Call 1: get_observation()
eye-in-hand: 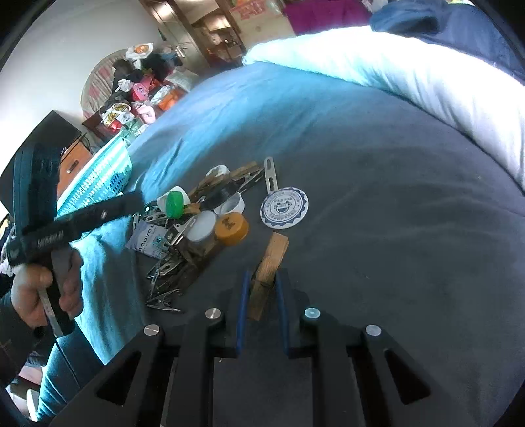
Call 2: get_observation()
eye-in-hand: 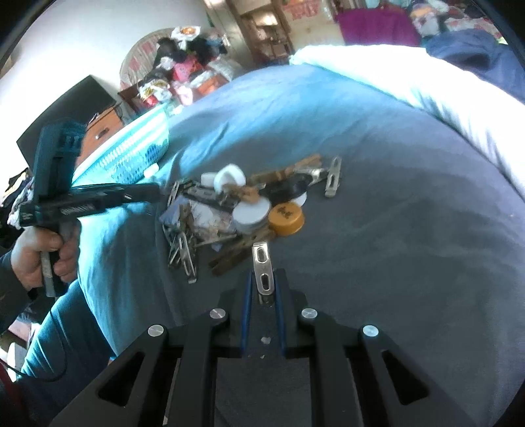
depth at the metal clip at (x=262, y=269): 4.5 inches
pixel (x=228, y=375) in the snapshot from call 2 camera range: 4.2 inches
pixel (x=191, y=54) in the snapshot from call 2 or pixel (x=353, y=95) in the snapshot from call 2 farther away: pixel (x=191, y=54) in the snapshot from call 2
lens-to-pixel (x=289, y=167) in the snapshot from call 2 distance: 8.7 inches
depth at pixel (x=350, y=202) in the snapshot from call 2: 6.8 inches
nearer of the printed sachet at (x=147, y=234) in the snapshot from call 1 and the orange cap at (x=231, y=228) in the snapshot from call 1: the orange cap
